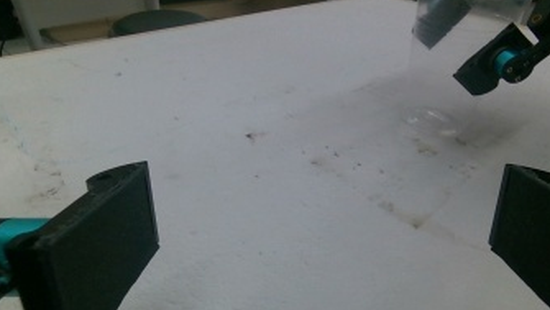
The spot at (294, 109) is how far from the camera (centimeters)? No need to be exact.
Around 28 cm.
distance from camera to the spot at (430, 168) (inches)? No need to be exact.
Around 9 in.
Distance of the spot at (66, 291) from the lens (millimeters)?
Around 60 mm.
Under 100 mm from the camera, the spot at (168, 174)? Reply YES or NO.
NO.
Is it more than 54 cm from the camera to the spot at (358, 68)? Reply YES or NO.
NO.
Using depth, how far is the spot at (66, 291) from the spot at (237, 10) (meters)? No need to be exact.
Around 2.95 m.
